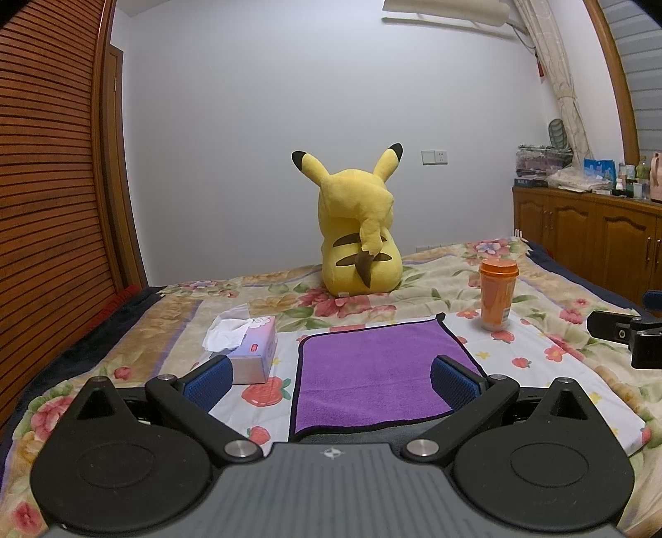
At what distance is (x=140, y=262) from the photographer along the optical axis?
5.489ft

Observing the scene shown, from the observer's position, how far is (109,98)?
4.048 feet

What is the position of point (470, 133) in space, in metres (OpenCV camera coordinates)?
(0.851, -0.966, 1.623)

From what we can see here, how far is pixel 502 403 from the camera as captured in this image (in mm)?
76

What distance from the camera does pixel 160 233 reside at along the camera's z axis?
66.85 inches

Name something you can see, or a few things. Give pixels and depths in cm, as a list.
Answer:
- purple towel [372, 368]: 47.5 cm
- tissue box [248, 347]: 46.5 cm
- yellow Pikachu plush [357, 236]: 81.1 cm
- orange cup [497, 294]: 50.9 cm

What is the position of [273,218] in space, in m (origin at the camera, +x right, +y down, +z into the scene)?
(-0.351, -0.396, 1.731)

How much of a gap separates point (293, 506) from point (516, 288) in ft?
2.838

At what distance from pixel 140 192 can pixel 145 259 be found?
443mm

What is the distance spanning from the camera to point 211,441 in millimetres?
61

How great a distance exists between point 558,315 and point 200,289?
103.9 cm

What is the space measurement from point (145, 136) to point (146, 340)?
5.151 feet

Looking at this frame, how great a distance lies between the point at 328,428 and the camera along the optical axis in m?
0.320

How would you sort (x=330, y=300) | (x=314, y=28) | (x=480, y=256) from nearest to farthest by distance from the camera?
(x=330, y=300), (x=480, y=256), (x=314, y=28)

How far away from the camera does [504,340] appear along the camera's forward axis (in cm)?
50.1

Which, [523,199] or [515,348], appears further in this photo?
[523,199]

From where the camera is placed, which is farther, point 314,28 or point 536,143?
point 536,143

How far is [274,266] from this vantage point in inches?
71.64
